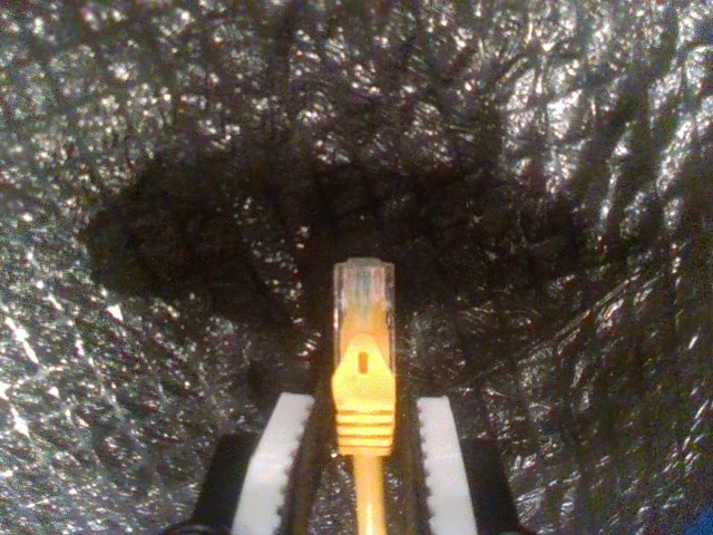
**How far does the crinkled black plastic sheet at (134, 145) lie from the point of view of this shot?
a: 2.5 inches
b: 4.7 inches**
b

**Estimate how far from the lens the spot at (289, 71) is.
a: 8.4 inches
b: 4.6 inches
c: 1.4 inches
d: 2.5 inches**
b

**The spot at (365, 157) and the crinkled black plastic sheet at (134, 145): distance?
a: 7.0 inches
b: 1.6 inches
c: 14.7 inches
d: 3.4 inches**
b

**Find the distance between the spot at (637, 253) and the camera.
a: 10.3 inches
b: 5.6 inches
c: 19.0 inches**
b

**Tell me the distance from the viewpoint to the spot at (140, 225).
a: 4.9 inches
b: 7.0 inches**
a

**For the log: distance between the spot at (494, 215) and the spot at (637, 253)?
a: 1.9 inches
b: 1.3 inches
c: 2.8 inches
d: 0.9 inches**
b

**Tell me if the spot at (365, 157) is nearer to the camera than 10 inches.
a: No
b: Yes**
b

